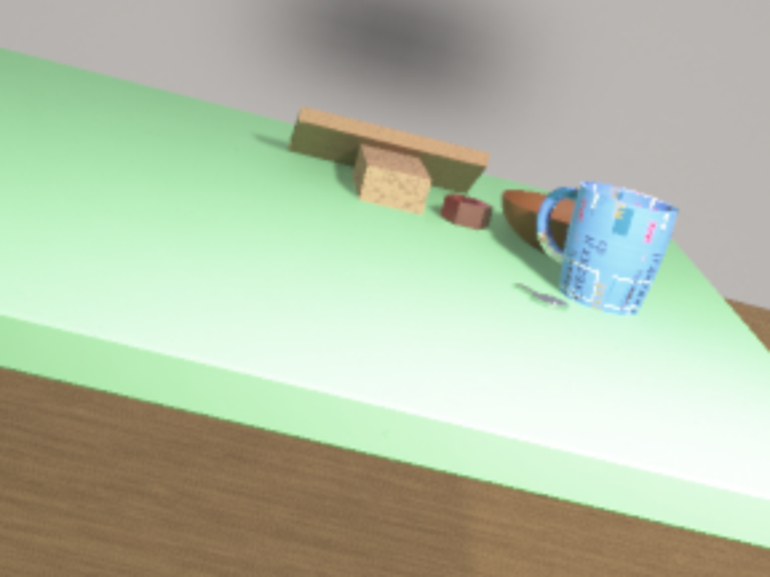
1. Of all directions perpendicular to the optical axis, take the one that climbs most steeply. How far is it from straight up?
14°
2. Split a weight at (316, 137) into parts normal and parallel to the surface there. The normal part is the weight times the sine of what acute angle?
58°
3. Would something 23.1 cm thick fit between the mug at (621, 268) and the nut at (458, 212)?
No
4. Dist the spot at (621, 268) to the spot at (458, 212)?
22.3 cm
